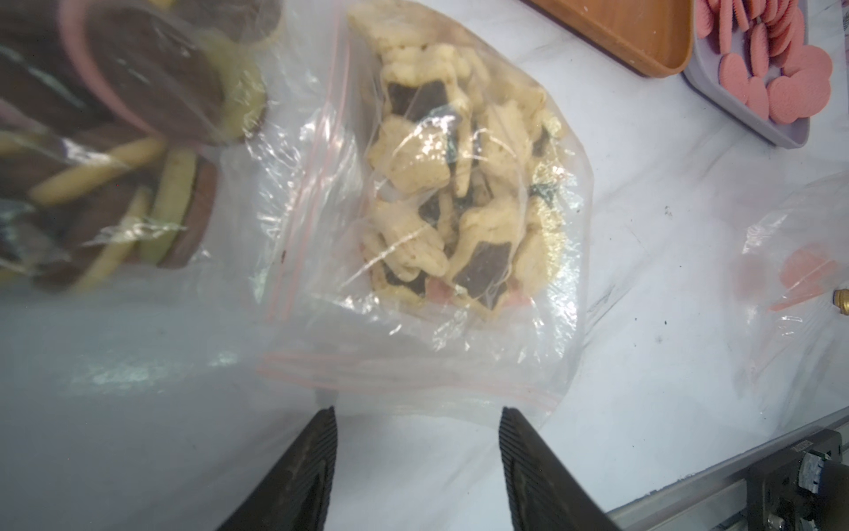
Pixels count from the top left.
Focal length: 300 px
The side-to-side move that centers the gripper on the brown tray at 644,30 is 15.2 cm to the right.
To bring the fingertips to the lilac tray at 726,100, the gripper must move 24.6 cm to the right, 8.6 cm up and 20.4 cm forward.
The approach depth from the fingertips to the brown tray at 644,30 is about 18.4 cm.
